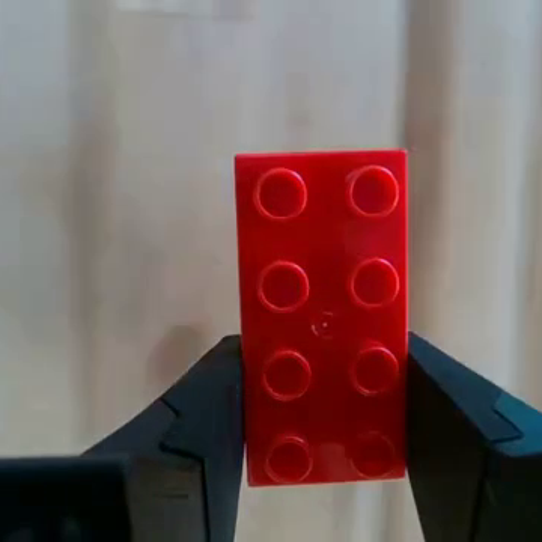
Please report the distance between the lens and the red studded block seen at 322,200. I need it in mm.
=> 89 millimeters
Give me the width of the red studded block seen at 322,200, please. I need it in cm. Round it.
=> 3 centimeters
